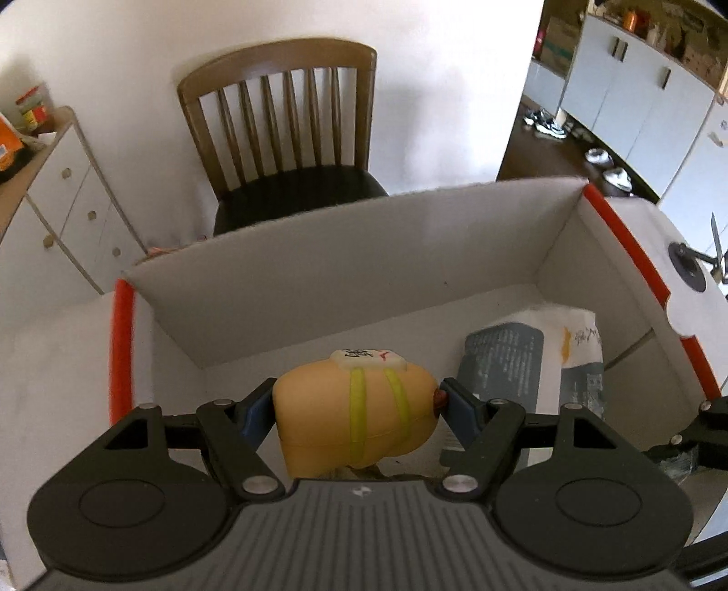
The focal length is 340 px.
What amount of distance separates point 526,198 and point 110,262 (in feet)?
2.903

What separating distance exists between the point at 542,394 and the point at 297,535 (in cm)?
16.2

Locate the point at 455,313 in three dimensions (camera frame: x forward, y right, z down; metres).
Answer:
(0.246, 0.070, 0.008)

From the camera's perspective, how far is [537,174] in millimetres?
1669

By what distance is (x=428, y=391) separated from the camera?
0.124m

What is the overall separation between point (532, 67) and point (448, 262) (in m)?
2.741

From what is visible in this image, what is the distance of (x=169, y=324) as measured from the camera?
165 mm

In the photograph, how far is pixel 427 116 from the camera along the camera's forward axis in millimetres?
900

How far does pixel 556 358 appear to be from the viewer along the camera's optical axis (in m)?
0.173

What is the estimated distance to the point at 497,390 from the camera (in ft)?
0.565

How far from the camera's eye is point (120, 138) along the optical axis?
2.058 ft

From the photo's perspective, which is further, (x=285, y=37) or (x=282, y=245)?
(x=285, y=37)

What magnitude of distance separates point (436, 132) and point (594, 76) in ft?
5.357

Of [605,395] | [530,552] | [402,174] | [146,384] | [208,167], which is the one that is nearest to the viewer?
[530,552]

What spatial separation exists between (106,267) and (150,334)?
740 mm

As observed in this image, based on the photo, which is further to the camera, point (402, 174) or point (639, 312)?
point (402, 174)

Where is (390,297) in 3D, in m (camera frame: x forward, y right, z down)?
(0.217, 0.019, -0.003)

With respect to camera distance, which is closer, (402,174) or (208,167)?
(208,167)

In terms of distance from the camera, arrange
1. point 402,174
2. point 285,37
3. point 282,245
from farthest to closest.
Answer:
point 402,174
point 285,37
point 282,245

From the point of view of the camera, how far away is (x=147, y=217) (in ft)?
2.815

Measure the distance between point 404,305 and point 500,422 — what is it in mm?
152

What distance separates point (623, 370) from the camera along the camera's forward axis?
178 millimetres

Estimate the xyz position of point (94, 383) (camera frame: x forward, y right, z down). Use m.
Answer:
(0.208, -0.216, 0.066)
